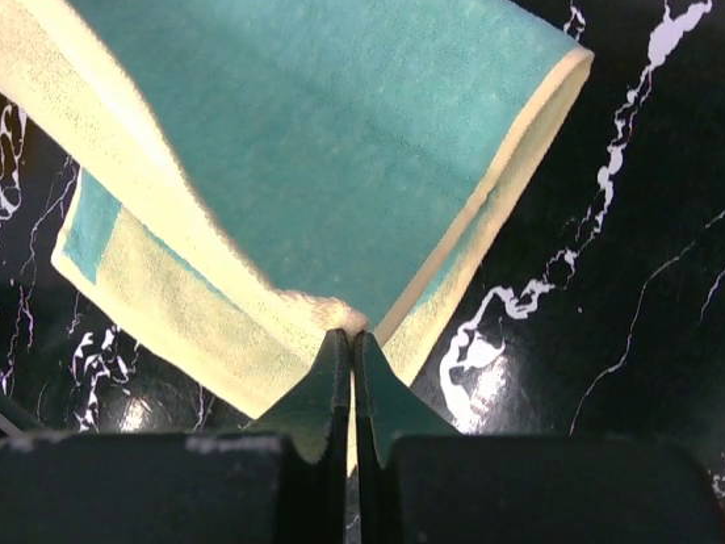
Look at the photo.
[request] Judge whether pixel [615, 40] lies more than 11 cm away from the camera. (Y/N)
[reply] Y
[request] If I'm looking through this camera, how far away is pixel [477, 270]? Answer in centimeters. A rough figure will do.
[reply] approximately 24 cm
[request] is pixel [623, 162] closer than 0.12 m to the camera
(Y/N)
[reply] N
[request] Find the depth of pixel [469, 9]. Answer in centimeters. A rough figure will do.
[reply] approximately 22 cm
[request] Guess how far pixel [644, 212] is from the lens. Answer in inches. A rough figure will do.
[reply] approximately 9 in
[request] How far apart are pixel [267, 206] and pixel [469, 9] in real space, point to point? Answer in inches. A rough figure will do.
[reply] approximately 5 in
